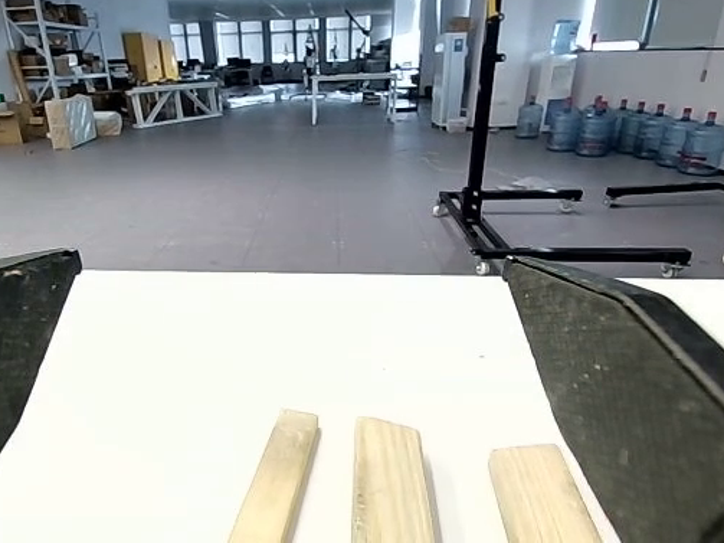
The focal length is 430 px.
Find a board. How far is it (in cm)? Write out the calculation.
Position in the image: (390, 478)
Endpoints: (354, 480), (425, 480)
Span in the image = 425 - 354 = 71 px
Real span ≈ 3.6 cm
Depth = focal length × real span / span in the image = 430 × 3.6 / 71 = 21.8 cm
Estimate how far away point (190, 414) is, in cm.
29.6
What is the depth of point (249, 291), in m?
0.448
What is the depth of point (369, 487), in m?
0.224
